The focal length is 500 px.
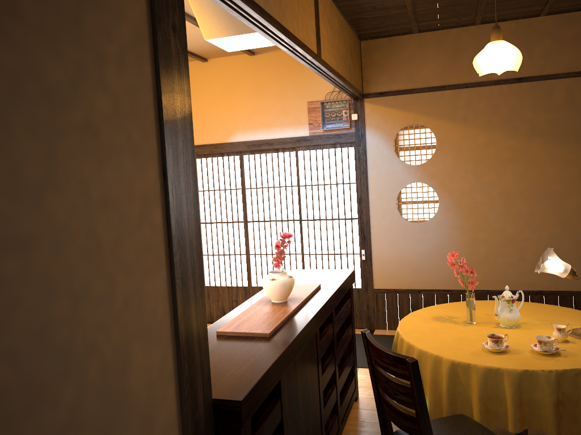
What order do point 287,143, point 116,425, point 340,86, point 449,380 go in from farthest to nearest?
point 287,143 → point 340,86 → point 449,380 → point 116,425

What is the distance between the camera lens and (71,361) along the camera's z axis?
3.60 feet

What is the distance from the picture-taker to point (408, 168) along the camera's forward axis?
16.9 feet

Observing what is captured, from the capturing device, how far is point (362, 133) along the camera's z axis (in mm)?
5240

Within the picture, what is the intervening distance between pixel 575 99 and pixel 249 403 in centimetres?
435

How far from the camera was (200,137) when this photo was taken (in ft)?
19.0

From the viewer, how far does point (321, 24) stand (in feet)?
11.5

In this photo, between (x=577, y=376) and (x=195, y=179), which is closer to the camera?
(x=195, y=179)

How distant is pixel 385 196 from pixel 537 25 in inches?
83.9

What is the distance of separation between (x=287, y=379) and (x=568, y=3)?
13.5 feet

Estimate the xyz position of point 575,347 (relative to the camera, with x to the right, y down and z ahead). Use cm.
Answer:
(152, 77, 269)

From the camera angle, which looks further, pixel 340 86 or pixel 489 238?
pixel 489 238

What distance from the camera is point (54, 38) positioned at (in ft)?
3.57

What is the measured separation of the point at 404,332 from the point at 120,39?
2447 mm

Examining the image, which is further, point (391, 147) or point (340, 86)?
point (391, 147)

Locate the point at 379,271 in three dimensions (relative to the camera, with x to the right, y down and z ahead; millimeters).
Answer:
(936, 725, 5303)

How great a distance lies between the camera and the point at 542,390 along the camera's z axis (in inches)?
95.3

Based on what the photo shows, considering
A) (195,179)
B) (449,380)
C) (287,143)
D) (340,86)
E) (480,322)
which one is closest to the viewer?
(195,179)

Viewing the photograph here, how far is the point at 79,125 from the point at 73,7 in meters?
0.27

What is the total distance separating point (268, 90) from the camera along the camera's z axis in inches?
217

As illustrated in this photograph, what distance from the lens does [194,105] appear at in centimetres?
579

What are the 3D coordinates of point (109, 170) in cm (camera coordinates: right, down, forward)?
(-45, -8, 125)

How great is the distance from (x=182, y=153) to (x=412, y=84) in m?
3.97
